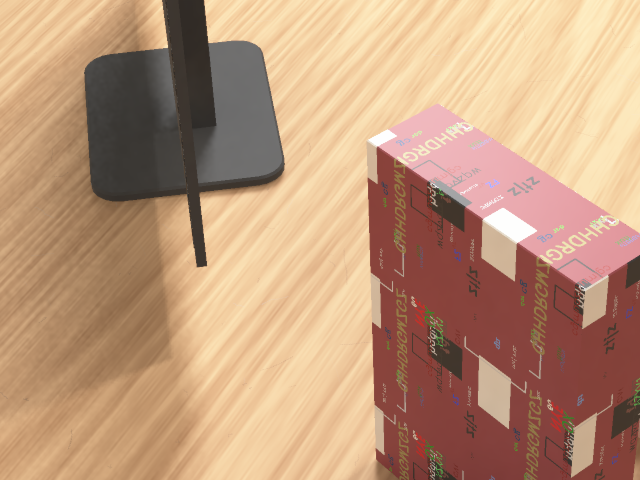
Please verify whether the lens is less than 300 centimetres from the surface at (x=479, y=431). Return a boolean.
true
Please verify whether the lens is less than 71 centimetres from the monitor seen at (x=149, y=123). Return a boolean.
false
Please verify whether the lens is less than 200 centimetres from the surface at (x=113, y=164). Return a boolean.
true
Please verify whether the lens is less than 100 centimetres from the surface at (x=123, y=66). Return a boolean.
false
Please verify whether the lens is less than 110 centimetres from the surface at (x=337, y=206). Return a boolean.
false
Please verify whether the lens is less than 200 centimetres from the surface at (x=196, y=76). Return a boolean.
true
